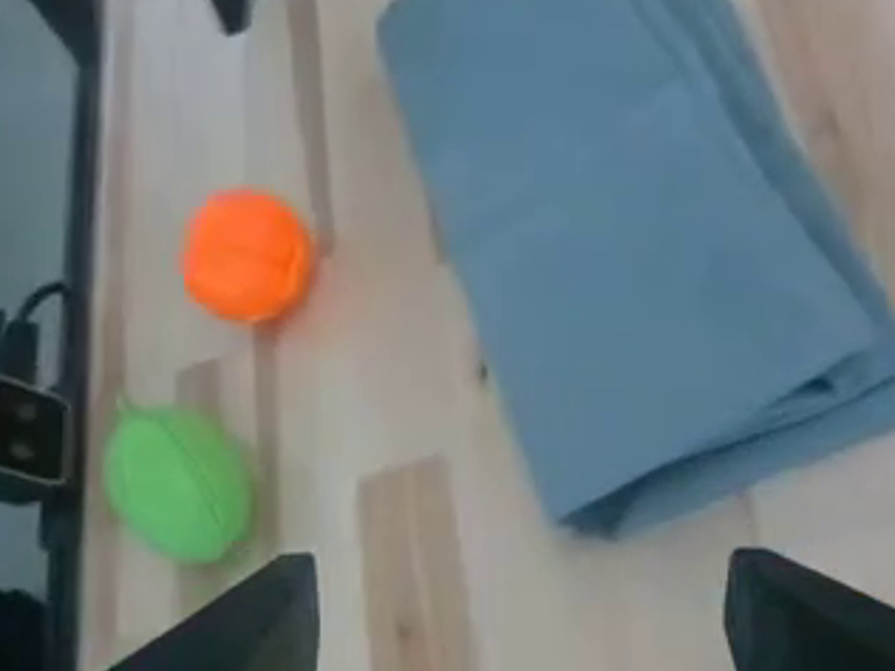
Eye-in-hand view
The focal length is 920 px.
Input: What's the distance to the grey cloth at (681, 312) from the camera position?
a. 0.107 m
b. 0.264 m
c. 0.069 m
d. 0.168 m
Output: b
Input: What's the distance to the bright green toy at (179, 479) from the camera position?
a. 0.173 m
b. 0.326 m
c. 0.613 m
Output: b
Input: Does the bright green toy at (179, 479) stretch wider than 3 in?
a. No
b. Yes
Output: a
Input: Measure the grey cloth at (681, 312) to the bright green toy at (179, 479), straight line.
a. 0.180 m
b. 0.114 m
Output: a
